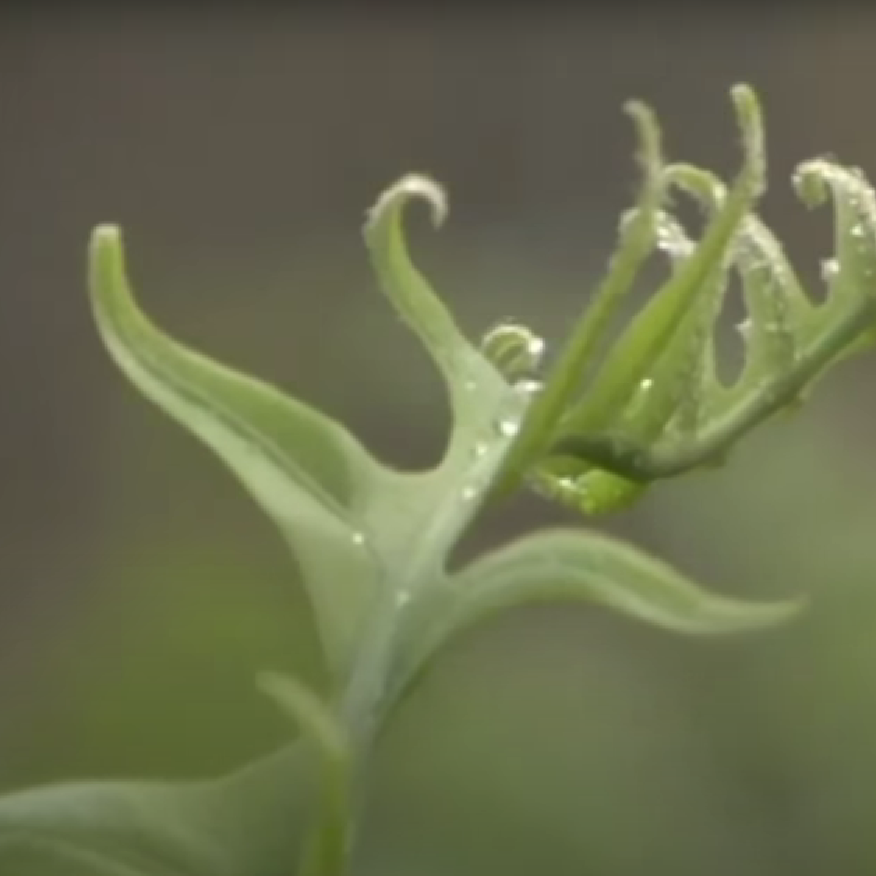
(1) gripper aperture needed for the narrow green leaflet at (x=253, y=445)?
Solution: Around 6 millimeters, I'd say.
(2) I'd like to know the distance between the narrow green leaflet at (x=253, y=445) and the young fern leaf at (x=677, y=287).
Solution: Looks like 32 millimeters.
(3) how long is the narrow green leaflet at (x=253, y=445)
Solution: It measures roughly 30 millimeters.
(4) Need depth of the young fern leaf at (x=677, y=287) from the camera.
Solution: Approximately 216 millimeters.
